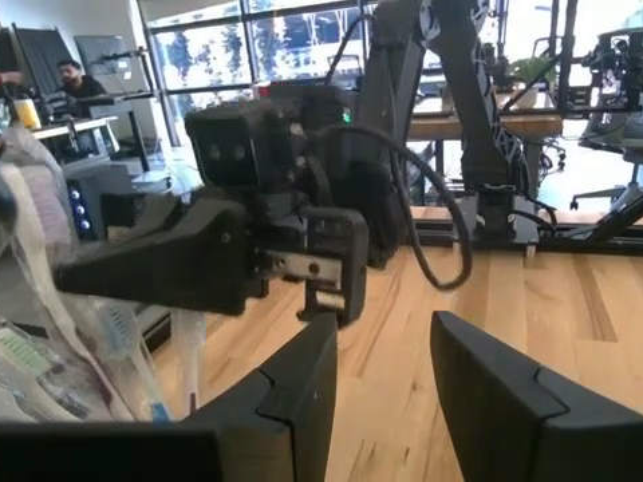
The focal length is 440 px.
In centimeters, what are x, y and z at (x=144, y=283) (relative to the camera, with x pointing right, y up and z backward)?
(-8.0, -1.9, -20.1)

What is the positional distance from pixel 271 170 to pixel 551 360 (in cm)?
34.1

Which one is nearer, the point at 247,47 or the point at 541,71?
the point at 541,71

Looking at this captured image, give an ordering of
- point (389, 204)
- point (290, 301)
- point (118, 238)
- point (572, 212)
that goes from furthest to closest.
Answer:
1. point (572, 212)
2. point (290, 301)
3. point (389, 204)
4. point (118, 238)

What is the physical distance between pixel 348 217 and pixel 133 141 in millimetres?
5175

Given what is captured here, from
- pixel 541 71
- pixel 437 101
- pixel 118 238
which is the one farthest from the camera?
pixel 437 101

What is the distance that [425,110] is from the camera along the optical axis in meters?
2.13

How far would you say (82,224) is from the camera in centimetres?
355.2

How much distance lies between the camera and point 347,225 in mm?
201

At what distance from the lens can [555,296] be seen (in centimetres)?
51.1

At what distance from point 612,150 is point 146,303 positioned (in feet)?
9.83

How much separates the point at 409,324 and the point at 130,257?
0.36m

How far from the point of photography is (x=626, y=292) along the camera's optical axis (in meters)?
0.50

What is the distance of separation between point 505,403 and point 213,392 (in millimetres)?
411

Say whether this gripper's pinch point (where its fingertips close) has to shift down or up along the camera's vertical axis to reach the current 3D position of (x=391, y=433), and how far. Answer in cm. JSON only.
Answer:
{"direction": "down", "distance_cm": 14.1}

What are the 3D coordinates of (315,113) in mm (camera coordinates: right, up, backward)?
(-4, 84, -288)

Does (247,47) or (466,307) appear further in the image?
(247,47)

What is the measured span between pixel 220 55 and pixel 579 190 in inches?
160.11

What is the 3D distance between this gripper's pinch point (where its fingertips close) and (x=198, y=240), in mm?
131

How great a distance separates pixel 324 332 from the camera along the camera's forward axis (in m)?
0.09

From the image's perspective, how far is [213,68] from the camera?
5.16 metres

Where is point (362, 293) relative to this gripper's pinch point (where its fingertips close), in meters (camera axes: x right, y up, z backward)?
(0.003, -0.006, -0.103)

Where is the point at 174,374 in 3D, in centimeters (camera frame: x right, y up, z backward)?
(-15.5, -14.1, -46.7)

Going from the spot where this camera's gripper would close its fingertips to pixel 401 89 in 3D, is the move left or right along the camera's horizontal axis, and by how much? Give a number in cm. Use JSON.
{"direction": "right", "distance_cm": 5.1}

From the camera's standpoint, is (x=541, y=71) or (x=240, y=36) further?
(x=240, y=36)

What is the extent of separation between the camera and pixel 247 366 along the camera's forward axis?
1.533 ft

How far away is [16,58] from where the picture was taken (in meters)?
3.77
